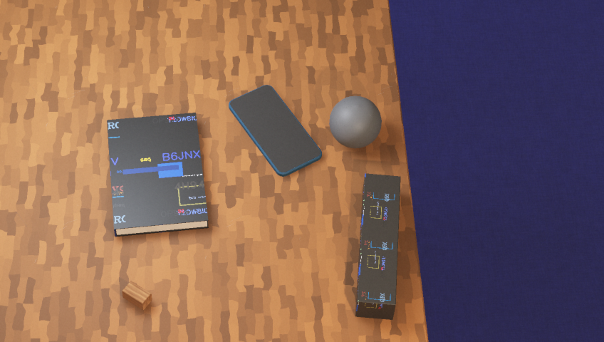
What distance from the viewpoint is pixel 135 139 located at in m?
1.713

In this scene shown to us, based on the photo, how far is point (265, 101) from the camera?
177.1cm

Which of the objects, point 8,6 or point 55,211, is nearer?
point 55,211

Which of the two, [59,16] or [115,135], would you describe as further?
[59,16]

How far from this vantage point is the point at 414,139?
2661mm

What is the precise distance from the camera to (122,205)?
65.03 inches

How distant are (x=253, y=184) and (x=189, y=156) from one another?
9.2cm

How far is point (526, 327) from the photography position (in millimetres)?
2418

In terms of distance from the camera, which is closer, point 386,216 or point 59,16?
point 386,216

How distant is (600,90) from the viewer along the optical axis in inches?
108.47

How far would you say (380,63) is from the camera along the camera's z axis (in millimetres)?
1830

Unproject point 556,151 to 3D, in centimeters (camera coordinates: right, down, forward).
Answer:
(52.5, -4.0, 265.8)

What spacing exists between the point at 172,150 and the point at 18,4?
14.12 inches

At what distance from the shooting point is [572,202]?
2585 millimetres

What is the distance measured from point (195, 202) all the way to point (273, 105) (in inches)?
7.70

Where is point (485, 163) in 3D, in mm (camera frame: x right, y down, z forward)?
(374, -15, 2632)

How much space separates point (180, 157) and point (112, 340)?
0.272 meters

